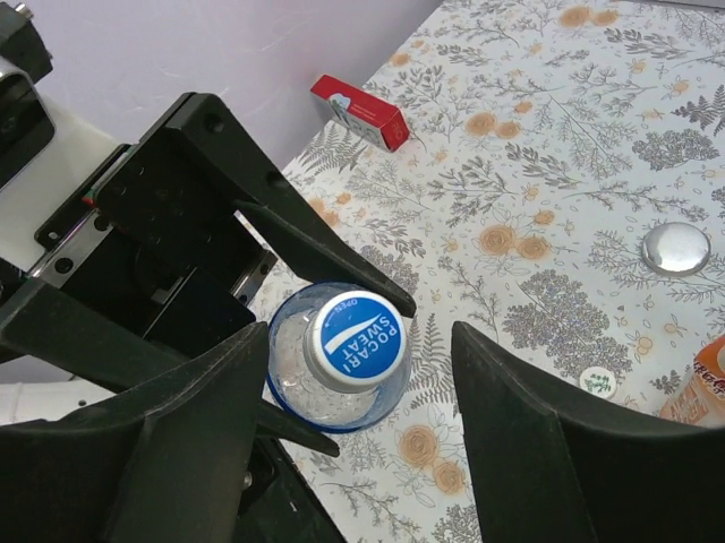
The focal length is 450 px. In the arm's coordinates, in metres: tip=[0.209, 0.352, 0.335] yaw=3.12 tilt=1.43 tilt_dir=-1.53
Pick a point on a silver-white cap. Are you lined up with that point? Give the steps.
Silver-white cap: pixel (676, 248)
Where the gripper would land if lowered vertically: (358, 333)
Offset right in the picture ≈ 0.173 m
Offset up in the picture ≈ 0.172 m
Picture right, in the arm's axes = (cos(yaw), sin(yaw)) = (cos(3.12), sin(3.12)) = (-1.000, 0.022)
Picture up, in the arm's axes = (-sin(yaw), cos(yaw)) = (-0.022, -1.000)
Move = offset right × picture right + offset up × picture up = 0.173 × (-1.000, 0.022) + 0.172 × (-0.022, -1.000) = (-0.177, -0.168) m
New position = tip + move = (0.209, 0.352) + (-0.177, -0.168) = (0.032, 0.184) m
Distance to move = √((-0.177)² + (-0.168)²) = 0.244 m
Lined up (within 0.02 m)? 0.244 ≥ 0.02, so no
